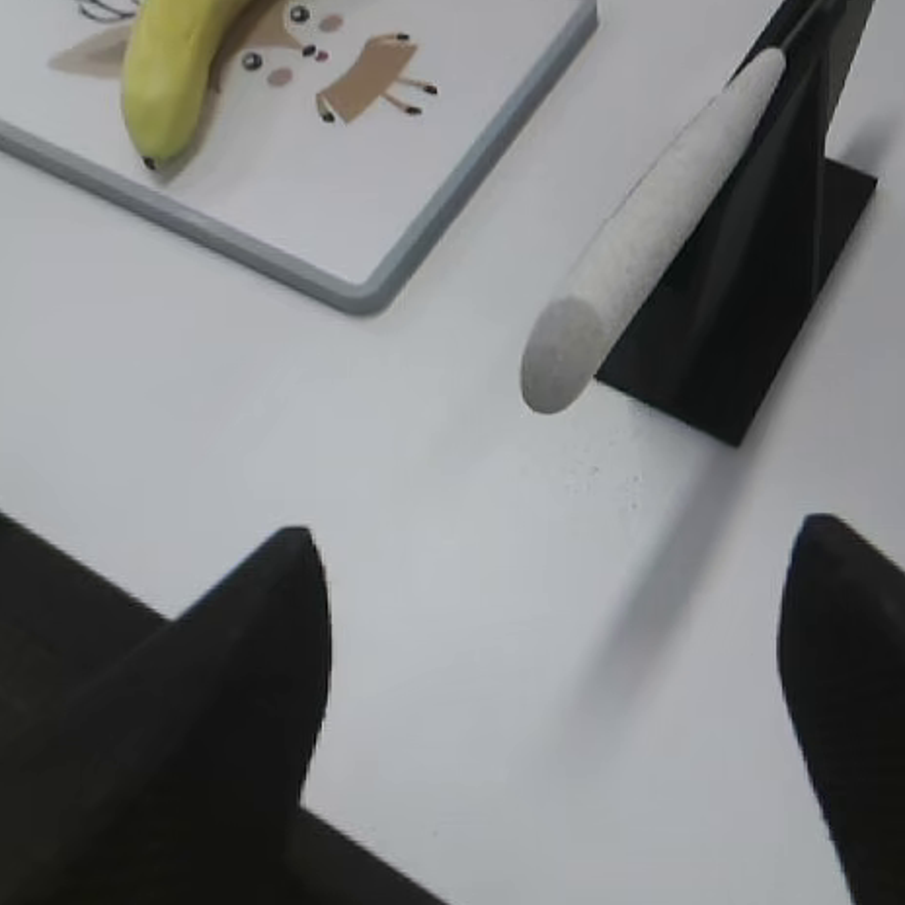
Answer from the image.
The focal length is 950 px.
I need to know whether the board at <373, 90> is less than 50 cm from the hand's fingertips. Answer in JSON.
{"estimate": true}
